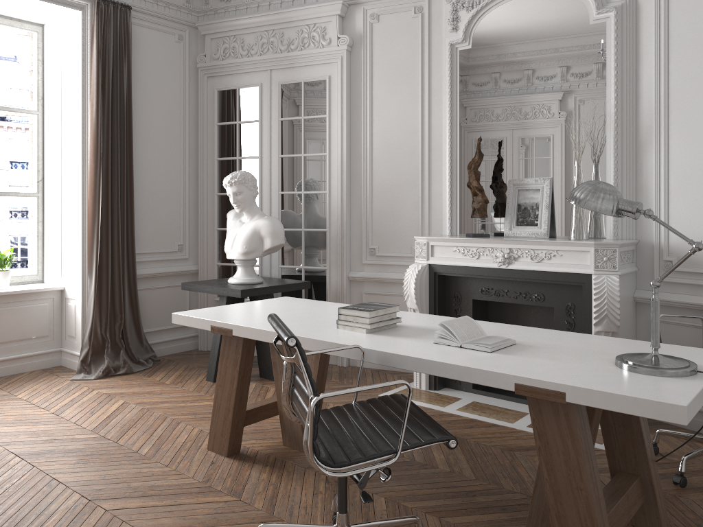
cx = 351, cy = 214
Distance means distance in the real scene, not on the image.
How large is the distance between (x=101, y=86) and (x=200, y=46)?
4.02 feet

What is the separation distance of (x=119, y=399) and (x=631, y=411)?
3.56m

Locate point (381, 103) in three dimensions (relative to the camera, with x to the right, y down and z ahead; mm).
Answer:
(254, -944, 5158)

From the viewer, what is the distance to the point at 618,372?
215cm

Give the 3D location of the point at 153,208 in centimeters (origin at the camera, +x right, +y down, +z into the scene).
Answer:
(-182, -6, 557)

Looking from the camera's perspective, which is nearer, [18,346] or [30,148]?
[18,346]

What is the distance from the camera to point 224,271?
5.76 metres

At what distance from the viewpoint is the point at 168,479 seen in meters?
2.99

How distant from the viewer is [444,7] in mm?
4900

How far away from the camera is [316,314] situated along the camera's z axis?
134 inches

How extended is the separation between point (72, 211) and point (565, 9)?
4214mm

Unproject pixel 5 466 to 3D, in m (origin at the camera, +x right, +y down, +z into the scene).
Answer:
(-1.80, 1.31, 3.16)

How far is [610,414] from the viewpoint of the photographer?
8.57 ft

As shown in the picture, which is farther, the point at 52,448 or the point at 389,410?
the point at 52,448

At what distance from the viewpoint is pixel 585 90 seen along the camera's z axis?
416 cm

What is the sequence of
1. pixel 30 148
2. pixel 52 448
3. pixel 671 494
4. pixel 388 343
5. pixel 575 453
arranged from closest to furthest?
pixel 575 453 → pixel 388 343 → pixel 671 494 → pixel 52 448 → pixel 30 148

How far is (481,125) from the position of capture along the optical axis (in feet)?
15.3

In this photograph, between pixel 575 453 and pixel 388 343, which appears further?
pixel 388 343

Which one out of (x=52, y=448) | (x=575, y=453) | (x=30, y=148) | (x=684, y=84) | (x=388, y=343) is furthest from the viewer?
(x=30, y=148)

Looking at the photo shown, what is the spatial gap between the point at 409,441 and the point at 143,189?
4.15m

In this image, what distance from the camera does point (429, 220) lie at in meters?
4.99

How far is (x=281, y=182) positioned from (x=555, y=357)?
3531mm

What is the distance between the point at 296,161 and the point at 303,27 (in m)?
1.19
